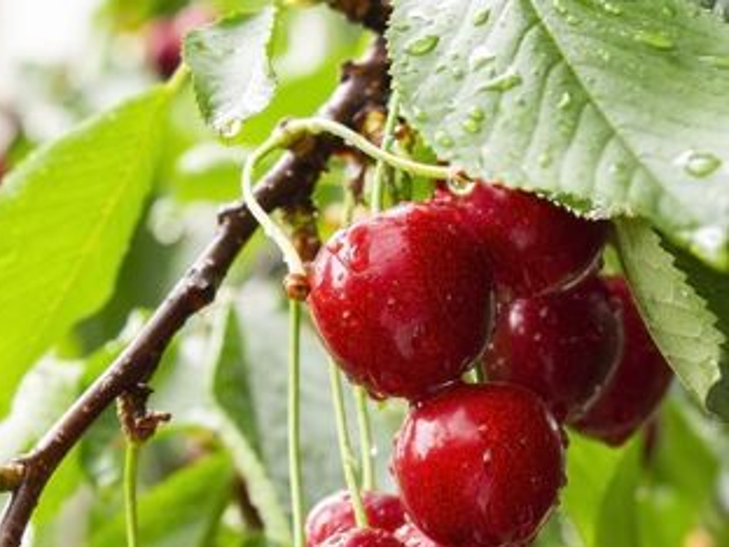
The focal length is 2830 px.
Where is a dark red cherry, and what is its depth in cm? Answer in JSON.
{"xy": [403, 300], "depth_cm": 32.5}
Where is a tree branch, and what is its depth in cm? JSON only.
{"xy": [176, 309], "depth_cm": 34.7}
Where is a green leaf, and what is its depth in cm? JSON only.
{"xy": [52, 244], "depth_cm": 41.8}
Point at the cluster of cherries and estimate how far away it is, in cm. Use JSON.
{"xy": [445, 442], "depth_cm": 32.8}
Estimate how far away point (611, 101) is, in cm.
31.5
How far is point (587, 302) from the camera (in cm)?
35.6
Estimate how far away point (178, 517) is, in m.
0.453
